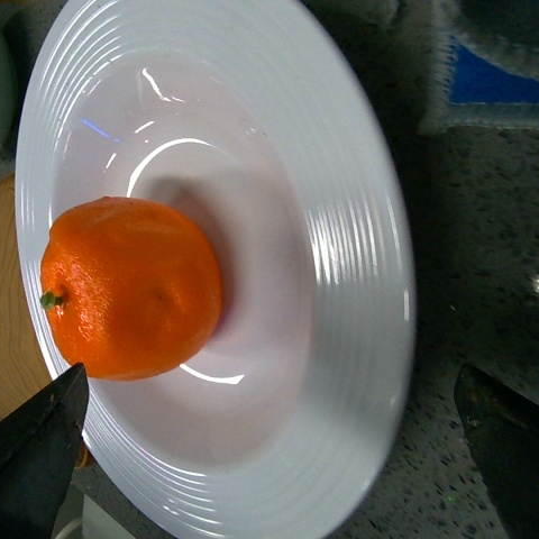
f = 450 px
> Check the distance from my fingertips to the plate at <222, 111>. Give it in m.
0.092 m in a straight line.
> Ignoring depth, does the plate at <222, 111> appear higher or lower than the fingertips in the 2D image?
The plate at <222, 111> is higher in the 2D image.
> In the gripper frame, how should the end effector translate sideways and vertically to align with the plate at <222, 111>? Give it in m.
It's 0.009 m left and 0.042 m up.
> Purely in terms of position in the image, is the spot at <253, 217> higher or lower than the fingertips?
The spot at <253, 217> is higher in the image.
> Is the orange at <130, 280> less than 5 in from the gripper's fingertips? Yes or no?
yes
